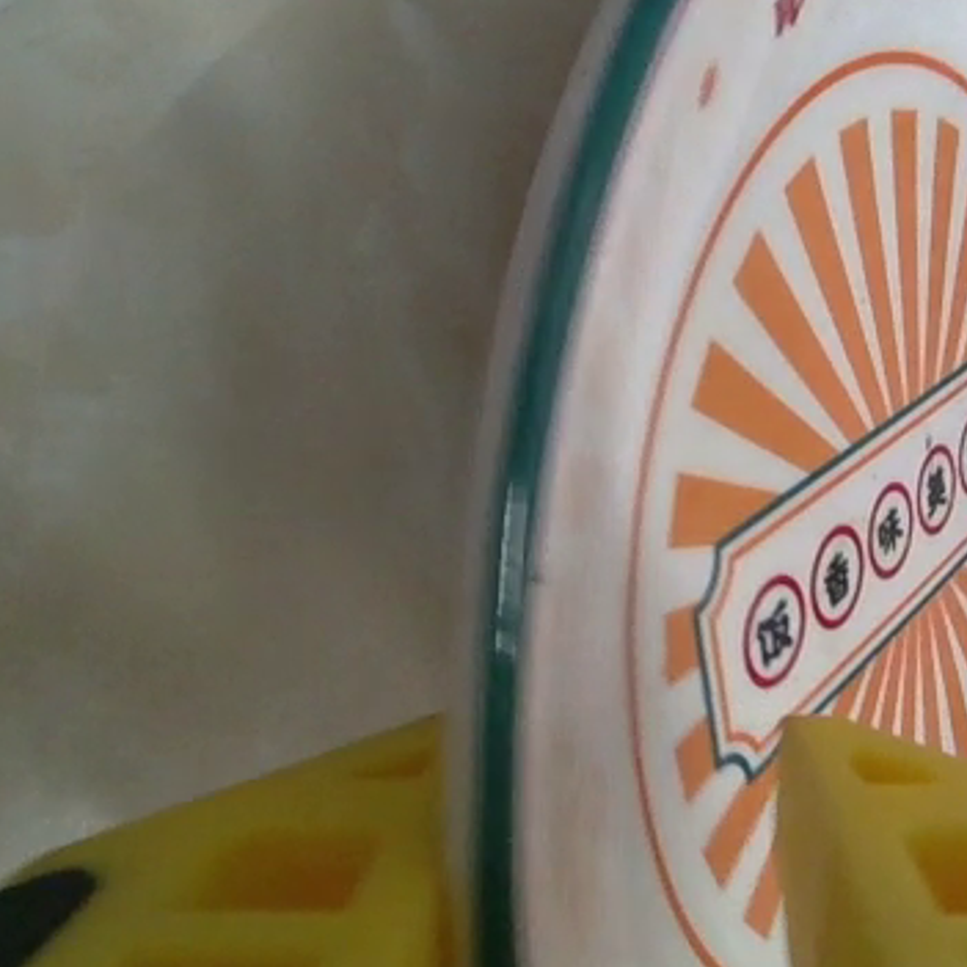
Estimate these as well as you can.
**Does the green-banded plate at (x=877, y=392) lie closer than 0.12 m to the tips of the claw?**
Yes.

